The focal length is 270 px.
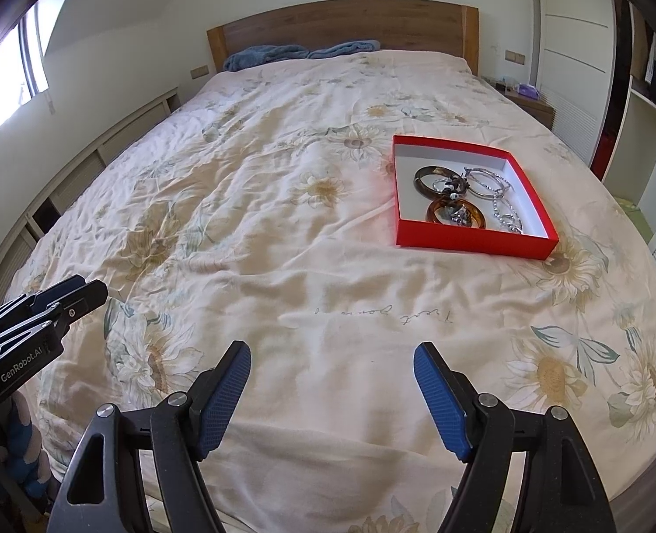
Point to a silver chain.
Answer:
[507, 215]

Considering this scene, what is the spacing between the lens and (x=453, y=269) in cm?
25.4

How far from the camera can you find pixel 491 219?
0.999ft

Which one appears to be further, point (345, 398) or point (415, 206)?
point (415, 206)

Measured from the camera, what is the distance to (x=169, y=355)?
8.50 inches

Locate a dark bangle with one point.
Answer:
[423,179]

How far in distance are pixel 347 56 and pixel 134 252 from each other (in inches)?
54.83

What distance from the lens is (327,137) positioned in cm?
47.7

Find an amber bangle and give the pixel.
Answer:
[439, 210]

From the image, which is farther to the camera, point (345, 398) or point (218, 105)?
point (218, 105)

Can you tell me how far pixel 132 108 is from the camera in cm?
128.1

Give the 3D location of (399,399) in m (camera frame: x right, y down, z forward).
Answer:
(0.052, 0.098, 0.177)

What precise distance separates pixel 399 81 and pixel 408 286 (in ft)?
3.13

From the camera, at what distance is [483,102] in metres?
0.65

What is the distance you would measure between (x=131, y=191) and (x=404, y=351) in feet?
2.07

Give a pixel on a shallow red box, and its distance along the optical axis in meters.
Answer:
(470, 241), 0.260 meters

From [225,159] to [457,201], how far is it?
0.42m

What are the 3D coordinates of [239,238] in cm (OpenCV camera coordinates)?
(-11.1, -3.6, 32.6)

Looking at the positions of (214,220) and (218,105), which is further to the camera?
(218,105)

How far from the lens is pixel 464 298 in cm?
23.3

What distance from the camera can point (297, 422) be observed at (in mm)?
180
